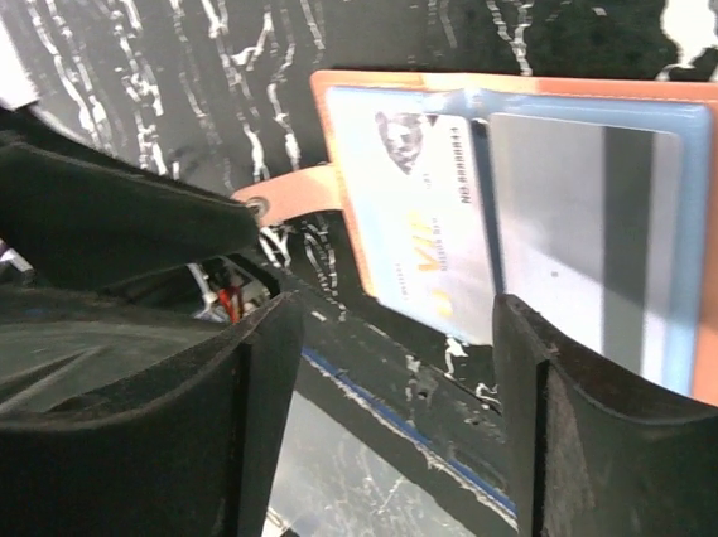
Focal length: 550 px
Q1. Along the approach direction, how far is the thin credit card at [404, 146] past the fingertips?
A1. 2.3 in

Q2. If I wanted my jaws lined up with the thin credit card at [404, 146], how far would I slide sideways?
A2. right by 0.1 in

